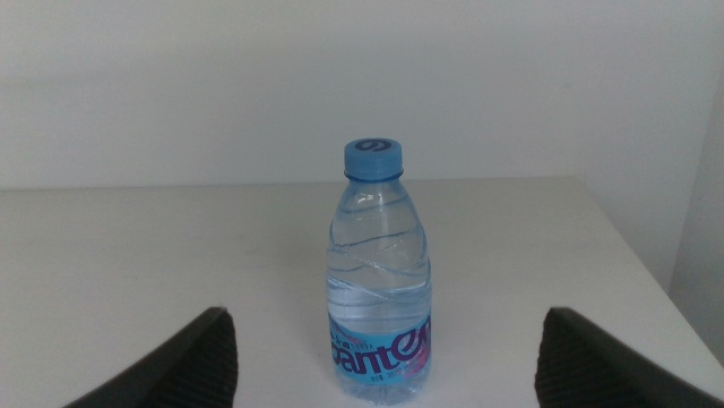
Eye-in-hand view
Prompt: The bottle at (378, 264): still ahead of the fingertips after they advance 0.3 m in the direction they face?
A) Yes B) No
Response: B

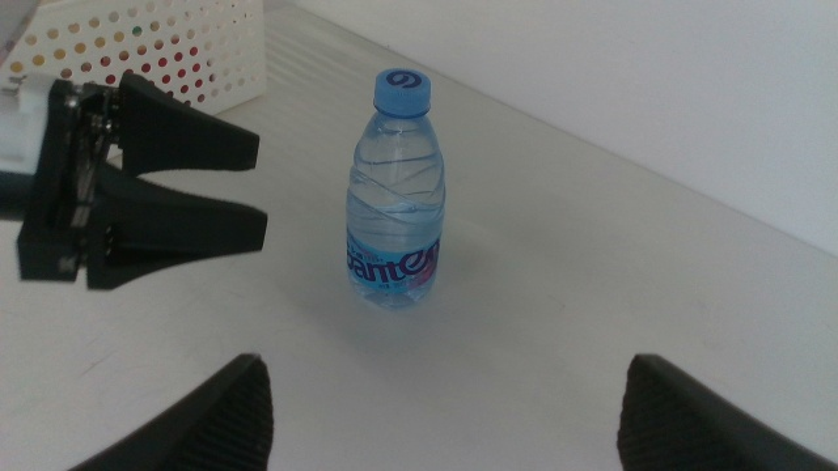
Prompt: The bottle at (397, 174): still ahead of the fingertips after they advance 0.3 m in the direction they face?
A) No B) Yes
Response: A

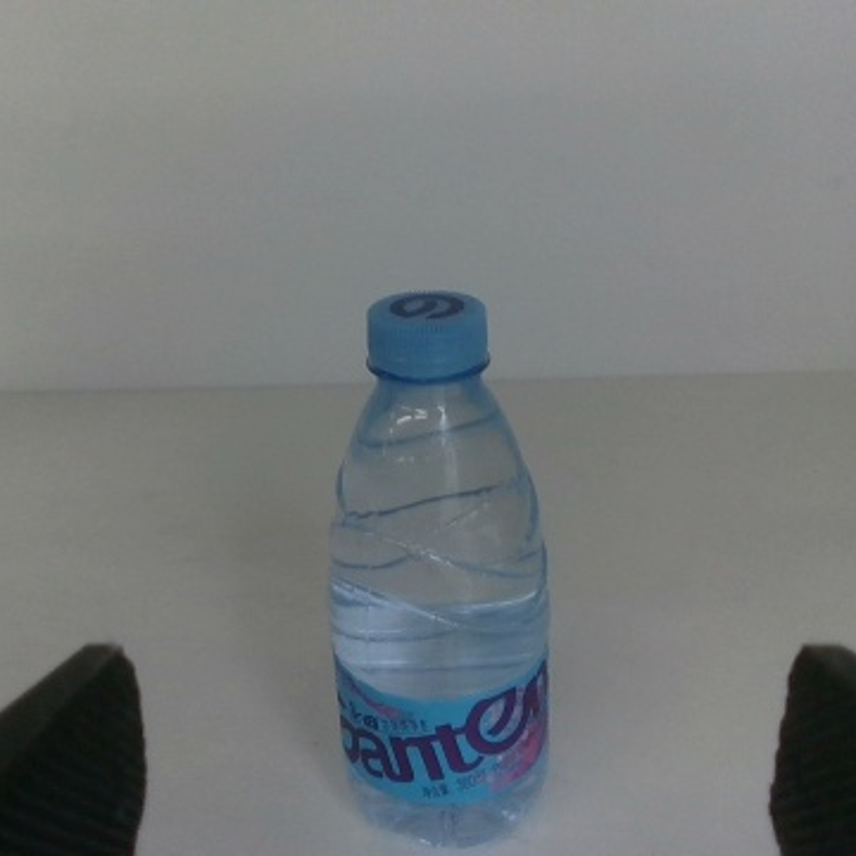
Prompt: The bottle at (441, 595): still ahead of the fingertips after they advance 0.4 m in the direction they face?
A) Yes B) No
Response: B

